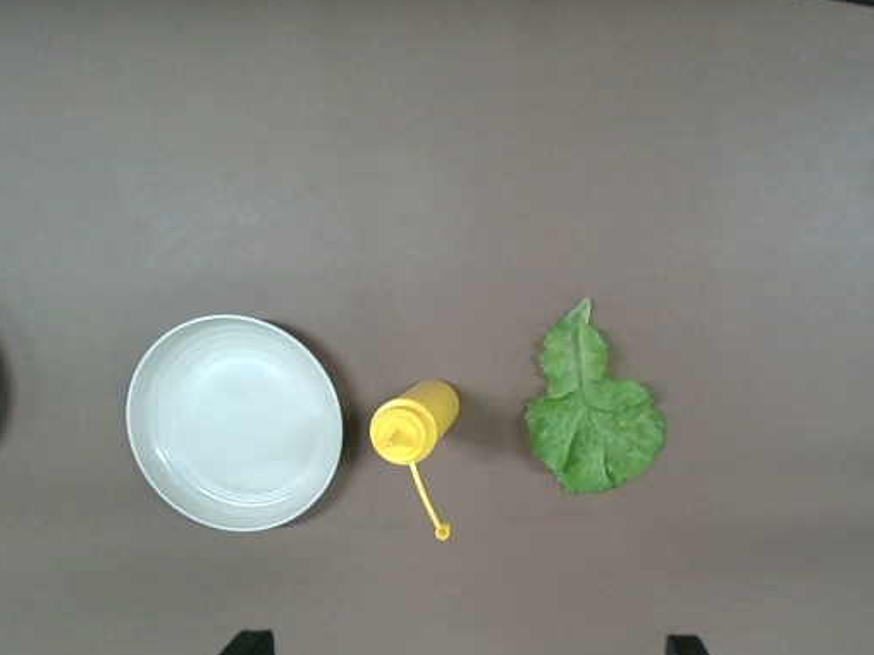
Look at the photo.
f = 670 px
(1) Does nudging the yellow squeeze bottle at x=410, y=423 on its left side, as the camera sees it, move it farther or closer, relative to the leaf?
A: closer B: farther
Solution: A
(2) To pass between the yellow squeeze bottle at x=410, y=423 and the leaf without going around either, which side of the yellow squeeze bottle at x=410, y=423 should the fingers skim past, right or left?
A: left B: right
Solution: B
